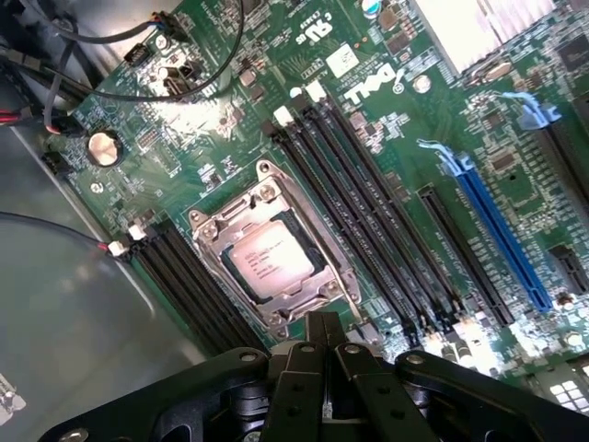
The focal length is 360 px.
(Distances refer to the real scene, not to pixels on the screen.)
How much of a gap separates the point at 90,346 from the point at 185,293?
2.52 inches

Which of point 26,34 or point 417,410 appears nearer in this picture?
point 417,410

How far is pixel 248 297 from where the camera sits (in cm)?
23.4

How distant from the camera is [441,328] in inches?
8.09

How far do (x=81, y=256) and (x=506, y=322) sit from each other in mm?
255

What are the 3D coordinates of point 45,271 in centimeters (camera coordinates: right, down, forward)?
(-13.9, 2.6, 20.0)

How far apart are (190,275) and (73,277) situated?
68mm

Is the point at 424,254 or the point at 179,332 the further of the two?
the point at 179,332

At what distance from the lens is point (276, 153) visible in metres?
0.208

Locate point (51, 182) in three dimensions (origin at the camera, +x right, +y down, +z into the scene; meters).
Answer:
(-0.158, -0.028, 0.233)

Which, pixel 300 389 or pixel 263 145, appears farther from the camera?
pixel 263 145

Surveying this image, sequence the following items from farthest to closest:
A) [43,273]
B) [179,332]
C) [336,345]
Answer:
1. [179,332]
2. [43,273]
3. [336,345]

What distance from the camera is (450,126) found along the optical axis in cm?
18.5

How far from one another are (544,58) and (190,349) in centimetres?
27.2

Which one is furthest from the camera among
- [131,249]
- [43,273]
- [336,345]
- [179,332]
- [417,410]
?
[179,332]

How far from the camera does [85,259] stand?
22.5cm

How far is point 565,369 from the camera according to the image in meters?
0.206

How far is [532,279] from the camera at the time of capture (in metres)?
0.189

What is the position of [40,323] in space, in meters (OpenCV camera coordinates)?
(-0.130, 0.050, 0.183)

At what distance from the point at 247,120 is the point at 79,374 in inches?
6.41

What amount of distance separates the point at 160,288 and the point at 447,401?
0.667 feet

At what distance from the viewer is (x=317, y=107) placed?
184 mm

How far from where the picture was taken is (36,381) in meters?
0.169
